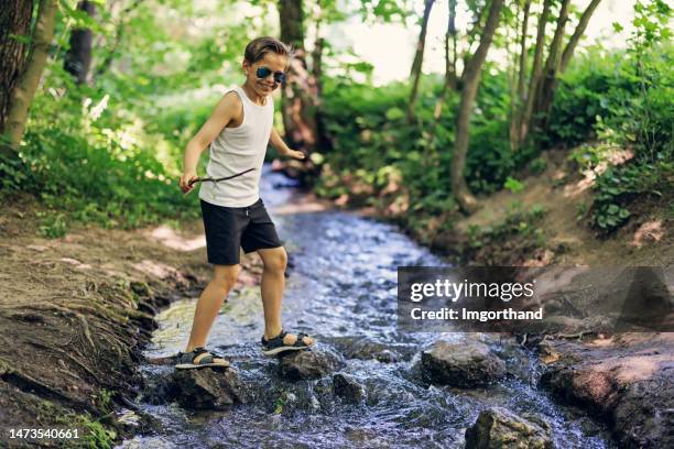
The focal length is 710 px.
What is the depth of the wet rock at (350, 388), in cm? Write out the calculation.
Edges: (332, 377), (365, 398)
Real size ~ 26.7 cm
Size in the image = sqrt((365 - 332)**2 + (398 - 377)**2) = 39 px
Distance = focal length * real size / size in the image = 710 * 26.7 / 39 = 486.1 cm
